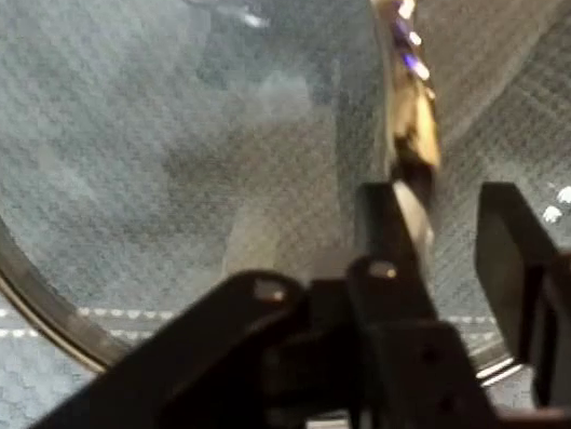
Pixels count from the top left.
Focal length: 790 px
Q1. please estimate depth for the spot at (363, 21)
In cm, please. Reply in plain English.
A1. In this image, the depth of the spot at (363, 21) is roughly 23.7 cm.

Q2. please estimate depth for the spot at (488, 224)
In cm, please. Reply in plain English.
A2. In this image, the depth of the spot at (488, 224) is roughly 16.1 cm.

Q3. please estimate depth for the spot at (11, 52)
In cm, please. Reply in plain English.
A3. In this image, the depth of the spot at (11, 52) is roughly 22.7 cm.

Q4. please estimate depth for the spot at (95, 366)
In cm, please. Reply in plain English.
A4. In this image, the depth of the spot at (95, 366) is roughly 26.6 cm.

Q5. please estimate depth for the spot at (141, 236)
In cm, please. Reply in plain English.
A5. In this image, the depth of the spot at (141, 236) is roughly 26.2 cm.

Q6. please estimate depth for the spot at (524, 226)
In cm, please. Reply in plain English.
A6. In this image, the depth of the spot at (524, 226) is roughly 14.7 cm.

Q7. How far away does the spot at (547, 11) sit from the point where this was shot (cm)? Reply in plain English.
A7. The distance from the camera to the spot at (547, 11) is 24.1 cm.

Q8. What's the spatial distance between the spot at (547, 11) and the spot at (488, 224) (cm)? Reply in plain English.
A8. The estimated distance from the spot at (488, 224) to the spot at (547, 11) is 11.1 cm.

